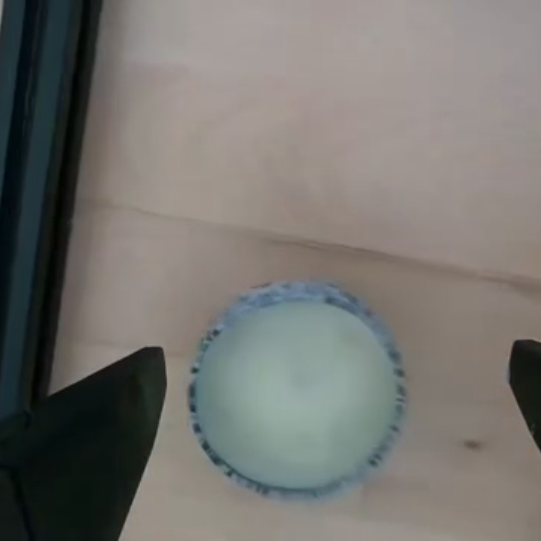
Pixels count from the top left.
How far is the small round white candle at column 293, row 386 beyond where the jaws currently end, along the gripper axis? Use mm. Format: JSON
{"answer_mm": 21}
